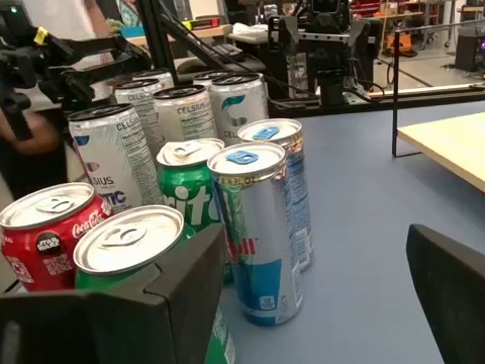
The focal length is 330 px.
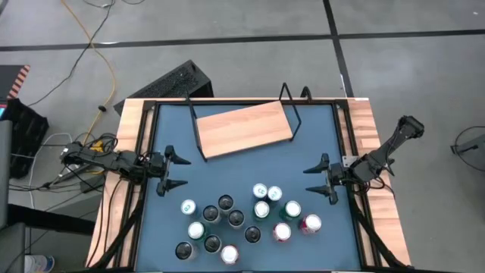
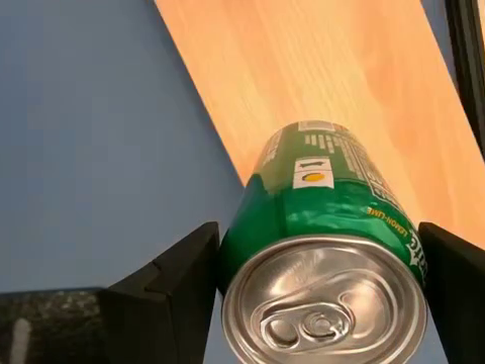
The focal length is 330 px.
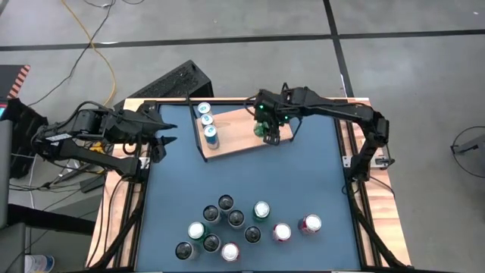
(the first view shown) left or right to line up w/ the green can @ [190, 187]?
left
